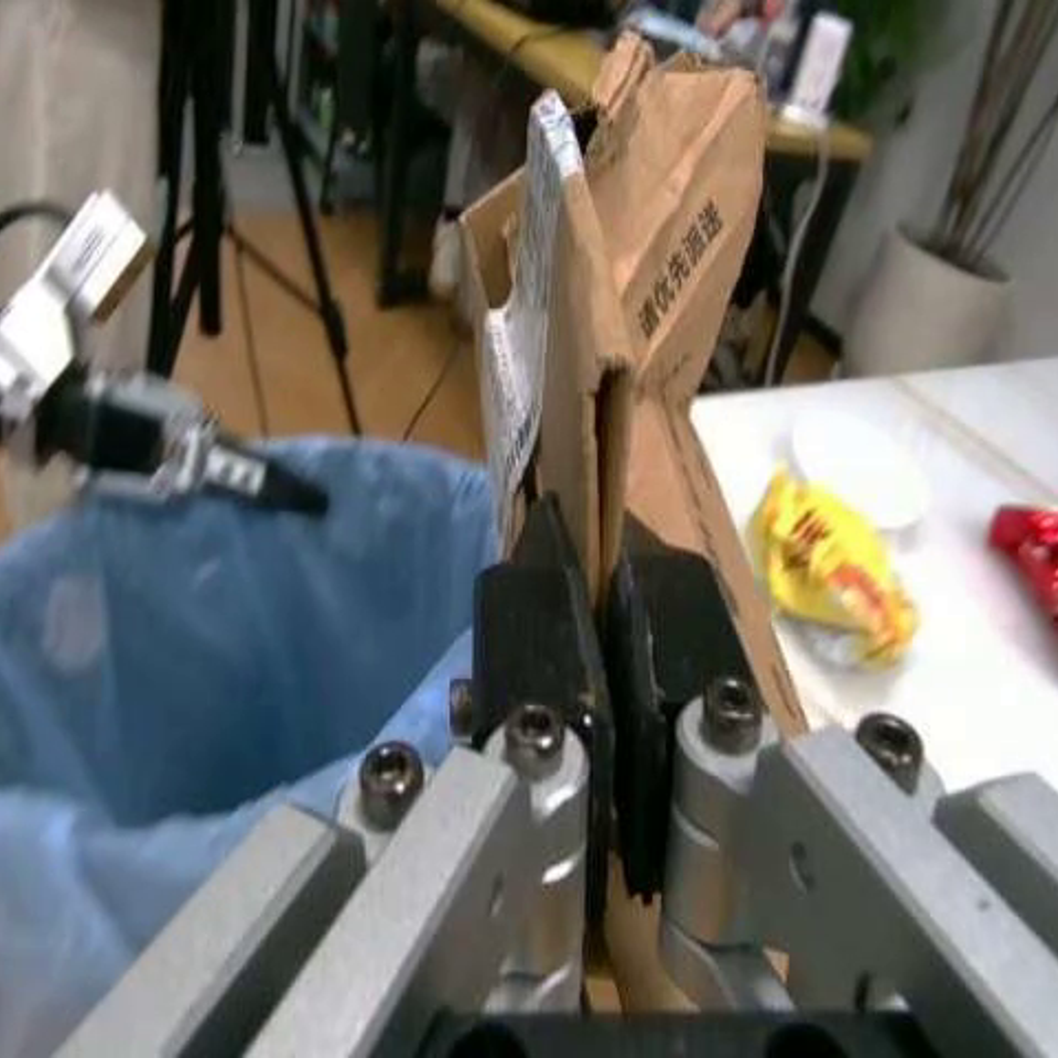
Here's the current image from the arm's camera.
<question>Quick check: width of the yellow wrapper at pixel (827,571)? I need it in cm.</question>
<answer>around 6 centimeters</answer>
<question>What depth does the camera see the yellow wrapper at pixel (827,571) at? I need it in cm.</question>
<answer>around 39 centimeters</answer>
